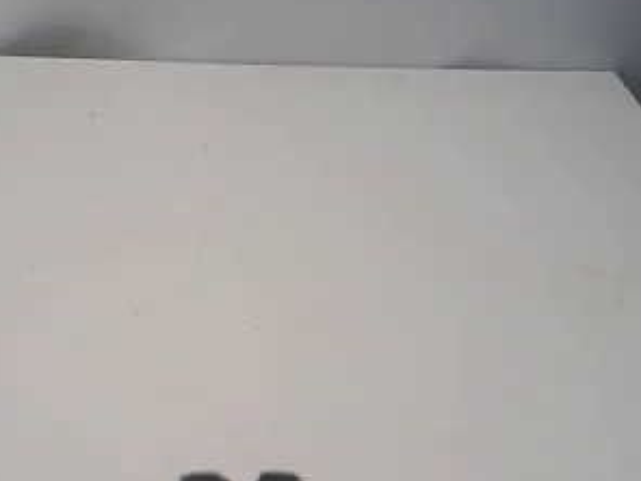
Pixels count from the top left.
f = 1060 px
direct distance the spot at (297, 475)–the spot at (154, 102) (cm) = 33.6
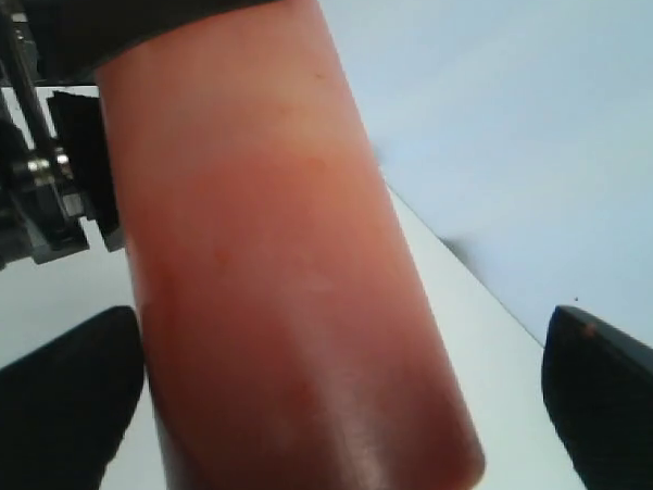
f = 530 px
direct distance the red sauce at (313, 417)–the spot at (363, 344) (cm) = 1.5
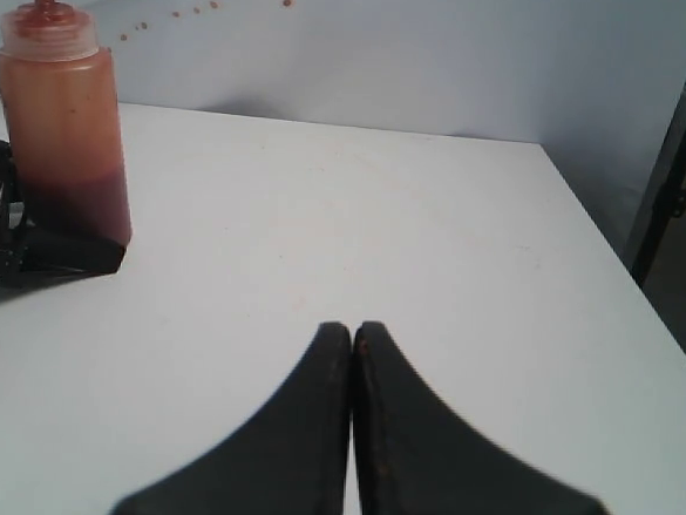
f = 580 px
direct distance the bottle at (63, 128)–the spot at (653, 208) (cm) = 71.9
